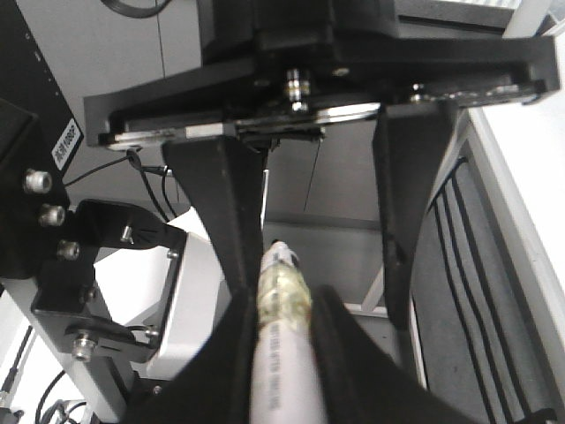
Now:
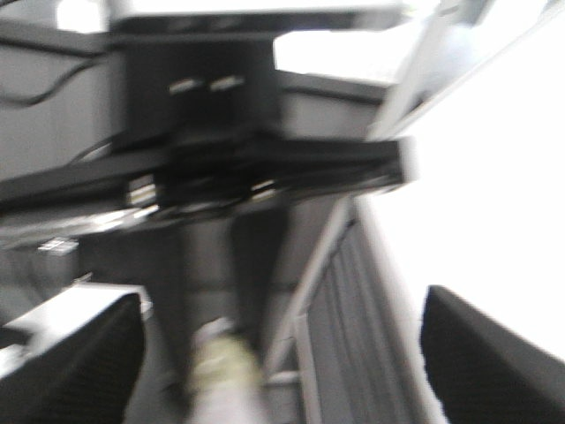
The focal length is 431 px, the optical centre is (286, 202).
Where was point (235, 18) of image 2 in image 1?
moved
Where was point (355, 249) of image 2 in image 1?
[472, 186]
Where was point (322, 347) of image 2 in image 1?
[427, 285]
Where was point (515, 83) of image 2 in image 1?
out of view
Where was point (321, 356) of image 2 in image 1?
[425, 294]
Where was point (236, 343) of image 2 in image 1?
moved
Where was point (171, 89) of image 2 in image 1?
moved
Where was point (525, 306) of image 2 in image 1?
out of view
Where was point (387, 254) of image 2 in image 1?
[516, 190]
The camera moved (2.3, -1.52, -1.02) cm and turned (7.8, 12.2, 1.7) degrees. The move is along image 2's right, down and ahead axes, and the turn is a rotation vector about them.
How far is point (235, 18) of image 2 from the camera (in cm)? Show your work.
In image 1: it moved, so can't triangulate
Depth ≈ 11.7 cm
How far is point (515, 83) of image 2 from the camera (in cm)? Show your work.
In image 1: out of view, so can't triangulate
Depth ≈ 53.8 cm
